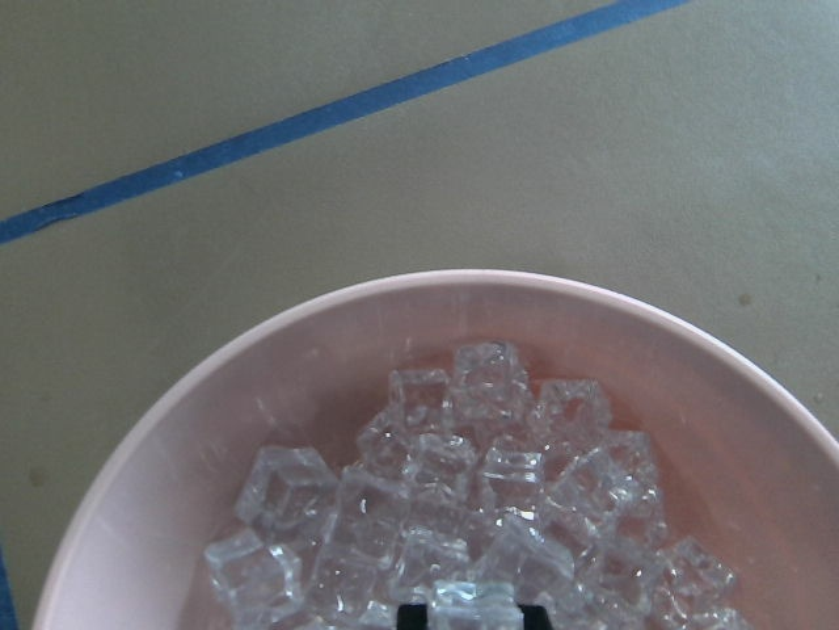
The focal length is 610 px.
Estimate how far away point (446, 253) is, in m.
0.241
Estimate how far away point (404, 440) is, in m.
0.197
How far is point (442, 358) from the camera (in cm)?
19.1
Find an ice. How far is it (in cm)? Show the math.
Position in the image: (266, 584)
Endpoints: (216, 595), (298, 558)
Size in pixels = √((298 - 216)² + (595 - 558)²) = 90 px
Real size ≈ 2.8 cm
Distance from the camera = focal length · real size / size in pixels = 610 · 2.8 / 90 = 19.0 cm
